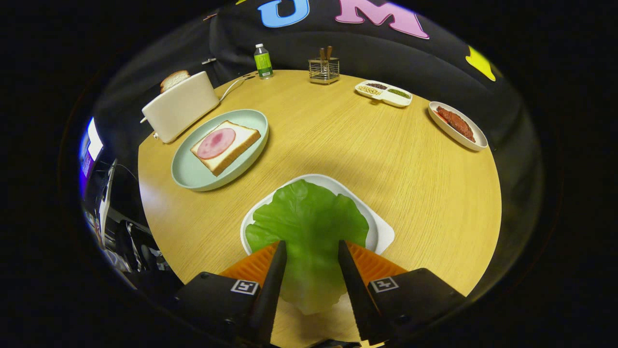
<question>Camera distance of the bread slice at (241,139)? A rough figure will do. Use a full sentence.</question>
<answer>From where the picture was taken, the bread slice at (241,139) is about 0.24 m away.</answer>
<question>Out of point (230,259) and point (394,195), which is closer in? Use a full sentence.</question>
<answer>Of point (230,259) and point (394,195), the lower depth value goes to point (230,259).</answer>
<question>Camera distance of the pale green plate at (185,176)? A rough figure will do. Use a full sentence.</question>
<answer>The distance from the camera to the pale green plate at (185,176) comes out to 0.22 m.</answer>
